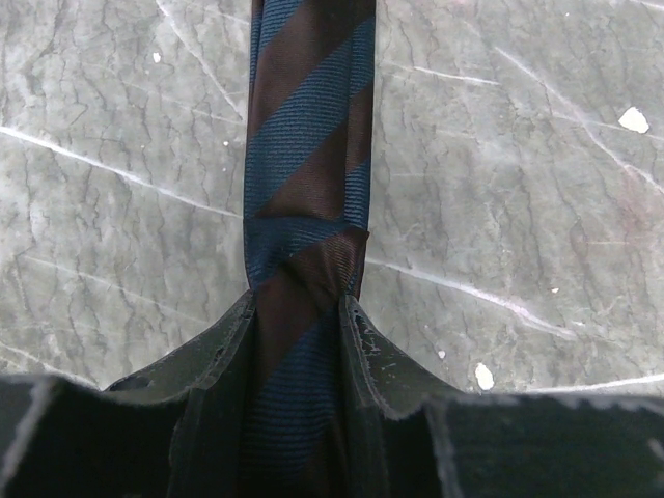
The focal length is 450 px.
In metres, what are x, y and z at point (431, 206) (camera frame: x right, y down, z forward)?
(0.035, -0.015, 0.160)

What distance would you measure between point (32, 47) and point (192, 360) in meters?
0.172

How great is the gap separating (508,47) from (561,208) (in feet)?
0.211

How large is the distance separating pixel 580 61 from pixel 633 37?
2.2 centimetres

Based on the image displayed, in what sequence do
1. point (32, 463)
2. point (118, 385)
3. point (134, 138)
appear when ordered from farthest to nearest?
point (134, 138), point (118, 385), point (32, 463)

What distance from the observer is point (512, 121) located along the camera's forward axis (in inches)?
6.47

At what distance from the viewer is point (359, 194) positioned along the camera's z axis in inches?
6.17

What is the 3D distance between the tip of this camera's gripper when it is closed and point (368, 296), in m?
0.023

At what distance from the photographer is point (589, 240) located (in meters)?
0.155

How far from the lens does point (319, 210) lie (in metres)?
0.152

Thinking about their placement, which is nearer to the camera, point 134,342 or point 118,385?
point 118,385

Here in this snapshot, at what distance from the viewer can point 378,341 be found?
0.329 ft

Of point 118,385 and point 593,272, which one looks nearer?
point 118,385

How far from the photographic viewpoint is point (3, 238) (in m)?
0.167

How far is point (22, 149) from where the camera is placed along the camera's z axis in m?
0.174

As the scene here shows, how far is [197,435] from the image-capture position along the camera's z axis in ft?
0.198

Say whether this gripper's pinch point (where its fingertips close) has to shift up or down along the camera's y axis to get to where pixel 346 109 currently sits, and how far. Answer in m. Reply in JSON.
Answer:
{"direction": "up", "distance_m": 0.068}

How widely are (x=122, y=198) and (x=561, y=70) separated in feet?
0.561

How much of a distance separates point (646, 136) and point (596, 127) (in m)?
0.018

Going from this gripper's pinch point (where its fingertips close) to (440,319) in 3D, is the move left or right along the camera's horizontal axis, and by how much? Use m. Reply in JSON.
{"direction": "right", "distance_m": 0.046}

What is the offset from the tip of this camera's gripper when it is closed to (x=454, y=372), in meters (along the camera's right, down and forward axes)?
(0.050, 0.023, 0.000)

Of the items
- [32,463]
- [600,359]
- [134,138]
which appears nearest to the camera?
[32,463]

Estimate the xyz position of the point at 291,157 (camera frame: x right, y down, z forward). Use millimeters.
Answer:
(-14, -32, 155)

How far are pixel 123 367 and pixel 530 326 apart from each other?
141 millimetres

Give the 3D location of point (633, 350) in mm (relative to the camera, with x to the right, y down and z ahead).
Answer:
(99, 33, 148)

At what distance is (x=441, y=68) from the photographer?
0.170m
